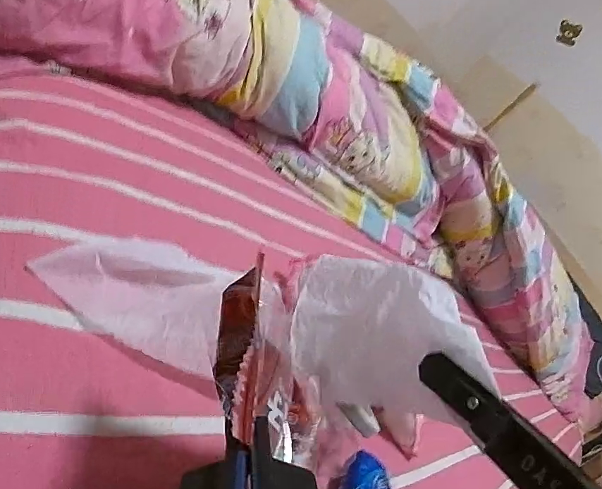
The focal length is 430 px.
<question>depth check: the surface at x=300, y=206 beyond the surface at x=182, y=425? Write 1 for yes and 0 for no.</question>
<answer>1</answer>
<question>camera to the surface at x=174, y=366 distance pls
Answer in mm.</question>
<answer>245 mm</answer>
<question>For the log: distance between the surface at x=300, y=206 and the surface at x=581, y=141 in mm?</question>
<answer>1913 mm</answer>
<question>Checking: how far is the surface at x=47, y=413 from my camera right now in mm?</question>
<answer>168 mm</answer>
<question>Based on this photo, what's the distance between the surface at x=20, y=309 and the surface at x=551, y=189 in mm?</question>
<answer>2190 mm</answer>
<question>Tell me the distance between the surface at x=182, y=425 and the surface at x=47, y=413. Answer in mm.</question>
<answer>79 mm</answer>
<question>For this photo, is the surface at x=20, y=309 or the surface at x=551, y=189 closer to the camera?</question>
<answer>the surface at x=20, y=309</answer>
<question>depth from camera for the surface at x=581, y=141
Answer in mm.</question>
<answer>1798 mm</answer>
